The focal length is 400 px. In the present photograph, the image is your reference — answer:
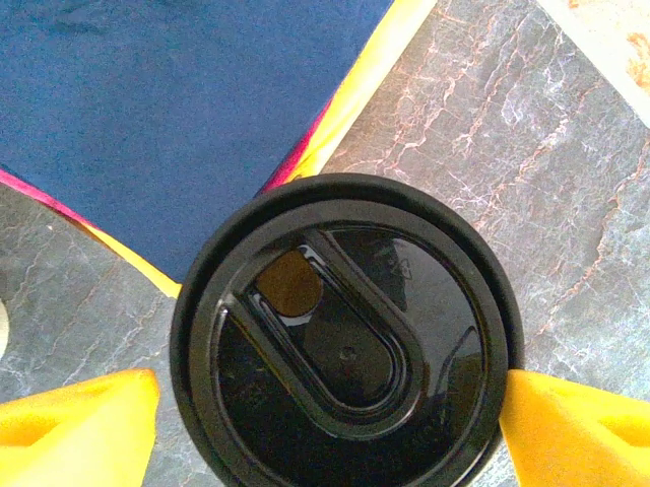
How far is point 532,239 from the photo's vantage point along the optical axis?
8.31 inches

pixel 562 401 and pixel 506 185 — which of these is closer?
pixel 562 401

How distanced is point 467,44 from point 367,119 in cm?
7.3

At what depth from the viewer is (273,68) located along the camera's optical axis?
0.506 feet

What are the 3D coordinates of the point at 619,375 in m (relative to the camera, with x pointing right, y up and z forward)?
(0.150, -0.070, 0.203)

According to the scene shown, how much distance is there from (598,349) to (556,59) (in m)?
0.160

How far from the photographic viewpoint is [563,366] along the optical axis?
0.670 ft

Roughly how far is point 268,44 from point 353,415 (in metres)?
0.138

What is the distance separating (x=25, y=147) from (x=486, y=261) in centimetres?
16.0

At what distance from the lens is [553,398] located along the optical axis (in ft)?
0.246

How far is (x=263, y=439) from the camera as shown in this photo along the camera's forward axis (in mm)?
90

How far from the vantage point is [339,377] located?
0.091 m

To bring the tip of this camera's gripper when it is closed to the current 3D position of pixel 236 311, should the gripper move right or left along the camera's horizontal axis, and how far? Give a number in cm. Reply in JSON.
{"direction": "left", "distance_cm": 2.1}

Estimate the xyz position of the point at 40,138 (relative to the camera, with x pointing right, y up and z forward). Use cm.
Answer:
(-10.5, 3.7, 14.3)

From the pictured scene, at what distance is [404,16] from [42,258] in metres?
0.219

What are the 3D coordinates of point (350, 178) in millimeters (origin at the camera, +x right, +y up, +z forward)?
(6, 16, 102)

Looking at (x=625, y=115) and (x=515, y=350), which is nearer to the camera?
(x=515, y=350)

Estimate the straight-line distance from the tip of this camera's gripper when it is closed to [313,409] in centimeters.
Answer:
0.7

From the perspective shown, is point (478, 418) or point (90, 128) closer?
point (478, 418)

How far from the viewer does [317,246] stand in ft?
0.292

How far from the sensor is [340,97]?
16.4 centimetres

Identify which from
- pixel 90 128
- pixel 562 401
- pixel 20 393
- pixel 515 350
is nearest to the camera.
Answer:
pixel 562 401

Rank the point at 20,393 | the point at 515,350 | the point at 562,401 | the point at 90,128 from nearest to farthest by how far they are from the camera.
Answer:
the point at 562,401, the point at 515,350, the point at 90,128, the point at 20,393

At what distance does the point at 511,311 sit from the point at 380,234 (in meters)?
0.037

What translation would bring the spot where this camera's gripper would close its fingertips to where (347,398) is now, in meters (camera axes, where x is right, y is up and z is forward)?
(0.004, -0.001, -0.002)

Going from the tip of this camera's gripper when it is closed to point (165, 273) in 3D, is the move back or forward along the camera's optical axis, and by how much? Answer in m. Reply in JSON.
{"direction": "forward", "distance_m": 0.044}

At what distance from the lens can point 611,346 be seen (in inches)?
8.06
